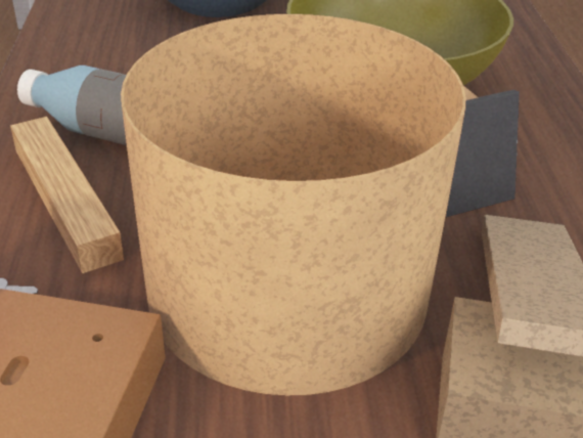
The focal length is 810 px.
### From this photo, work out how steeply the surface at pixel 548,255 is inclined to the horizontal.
approx. 21 deg

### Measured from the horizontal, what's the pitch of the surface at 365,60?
approx. 90 deg

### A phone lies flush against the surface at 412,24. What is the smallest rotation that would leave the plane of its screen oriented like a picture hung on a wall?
approx. 44 deg

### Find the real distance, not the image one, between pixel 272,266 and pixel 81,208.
approx. 8.3 inches

